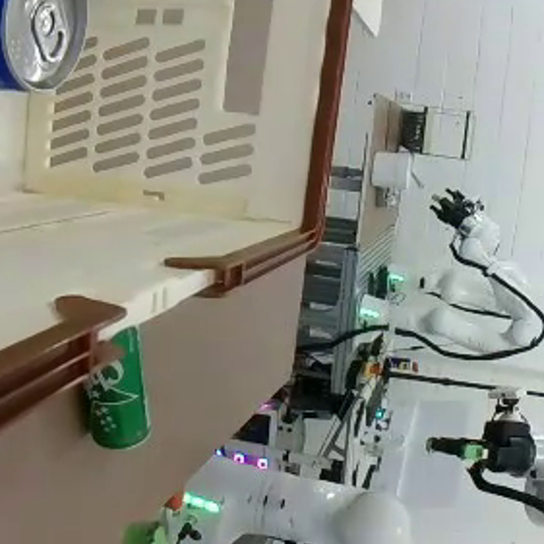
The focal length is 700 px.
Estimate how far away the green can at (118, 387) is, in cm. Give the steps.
Physical span: about 4.9 cm
Opposite edges: (83, 390), (143, 386)
Span in pixels = sqrt((143 - 83)^2 + (390 - 386)^2) = 60 px
Depth = focal length * physical span / span in pixels = 700 * 4.9 / 60 = 57.2 cm
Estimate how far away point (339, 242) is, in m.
2.79
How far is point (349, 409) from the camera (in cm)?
300.8
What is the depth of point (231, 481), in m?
1.13
